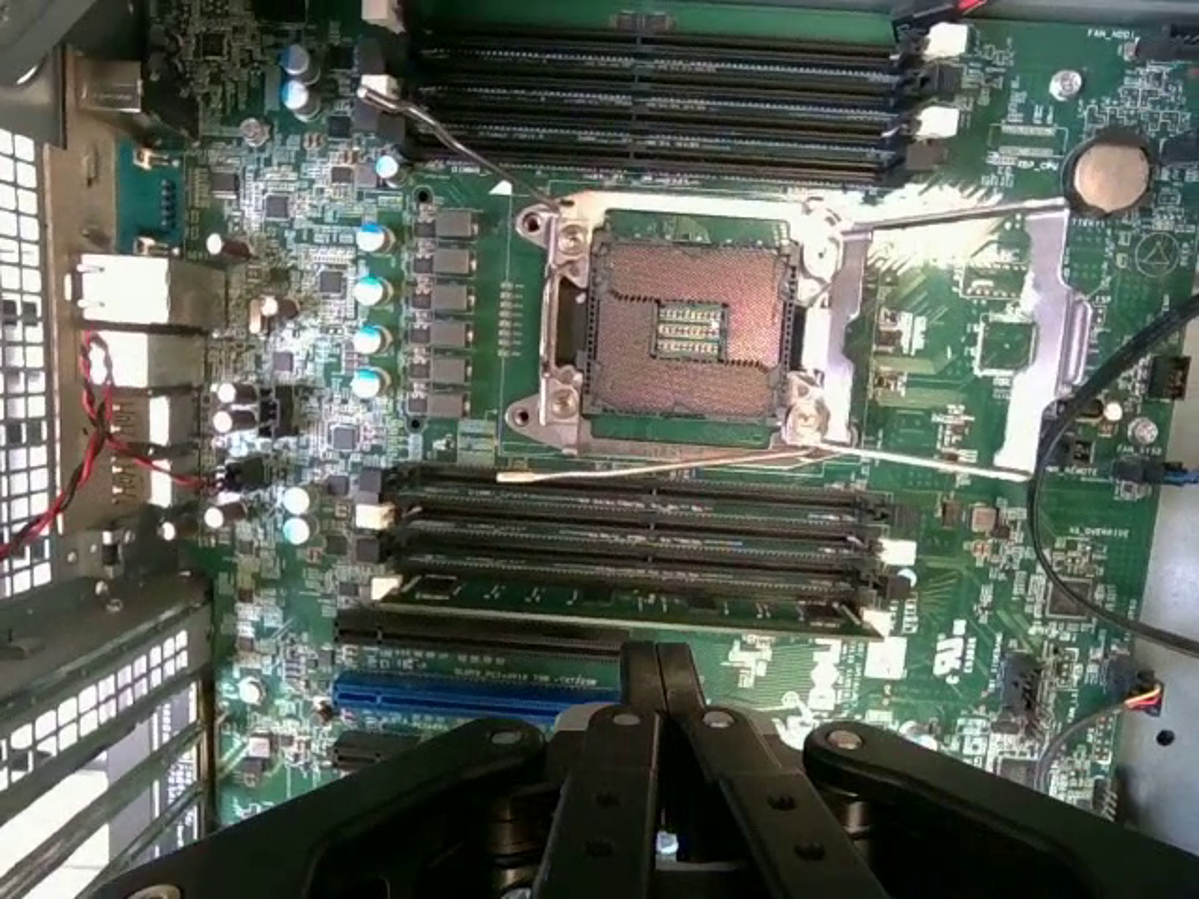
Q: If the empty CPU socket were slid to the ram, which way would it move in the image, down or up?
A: down
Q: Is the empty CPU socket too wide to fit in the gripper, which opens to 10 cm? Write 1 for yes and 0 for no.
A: 0
